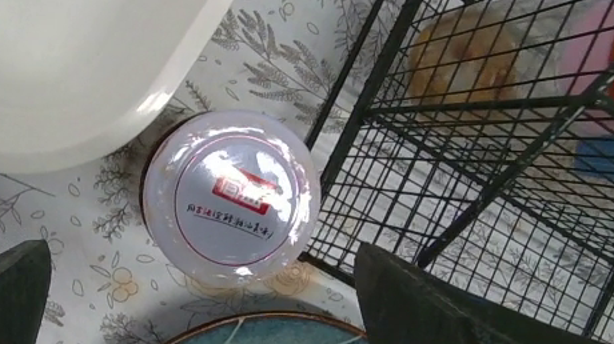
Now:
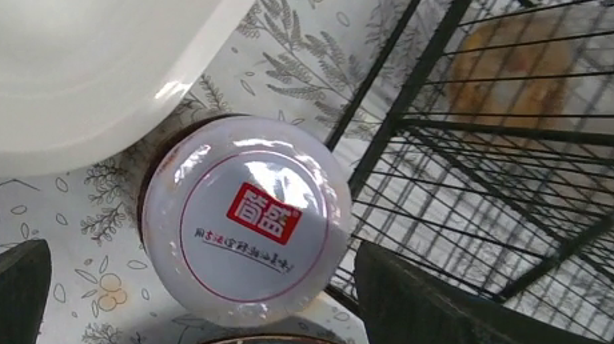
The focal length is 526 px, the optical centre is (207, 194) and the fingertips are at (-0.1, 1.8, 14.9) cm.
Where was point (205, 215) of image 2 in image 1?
[195, 192]
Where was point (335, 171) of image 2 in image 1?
[303, 151]
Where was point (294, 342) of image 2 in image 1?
[291, 318]
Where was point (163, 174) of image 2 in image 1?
[157, 161]
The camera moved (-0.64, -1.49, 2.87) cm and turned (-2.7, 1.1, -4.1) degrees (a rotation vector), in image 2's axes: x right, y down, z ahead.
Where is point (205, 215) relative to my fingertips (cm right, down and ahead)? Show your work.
Match in image 1: (195, 192)
Lens distortion: small
With the camera's turn undone = (195, 192) rotated by (2.7, -1.1, 4.1) degrees = (186, 166)
Parallax in y = 166 - 215 = -49 px
Pixels from centre = 166 - 194 = -28 px
Depth = (focal length * move down - pixels from centre * move ahead) / parallax = (526 * (-1.49) - (-28) * 2.87) / (-49) = (-783.74 - (-80.36)) / (-49) = -703.38 / (-49) = 14.4 cm
Right of the camera = (x - centre x) * depth / focal length = (205 - 207) * 14.4 / 526 = -0.1 cm
Down from the camera = (y - centre y) * depth / focal length = (215 - 194) * 14.4 / 526 = 0.6 cm
From the fingertips = (right, down, depth) - fingertips = (-0.1, 0.6, 14.4) - (-0.1, 1.8, 14.9) = (0.0, -1.2, -0.5) cm
Between the fingers? maybe
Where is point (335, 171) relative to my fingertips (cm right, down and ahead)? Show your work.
Match in image 1: (303, 151)
Lens distortion: small
With the camera's turn undone = (303, 151) rotated by (2.7, -1.1, 4.1) degrees = (297, 133)
Parallax in x = 297 - 335 = -38 px
Pixels from centre = 297 - 207 = 90 px
Depth = (focal length * move right - pixels from centre * move ahead) / parallax = (526 * (-0.64) - 90 * 2.87) / (-38) = (-336.64 - 258.3) / (-38) = -594.94 / (-38) = 15.7 cm
Right of the camera = (x - centre x) * depth / focal length = (335 - 207) * 15.7 / 526 = 3.8 cm
Down from the camera = (y - centre y) * depth / focal length = (171 - 194) * 15.7 / 526 = -0.7 cm
From the fingertips = (right, down, depth) - fingertips = (3.8, -0.7, 15.7) - (-0.1, 1.8, 14.9) = (3.9, -2.5, 0.8) cm
Between the fingers? no
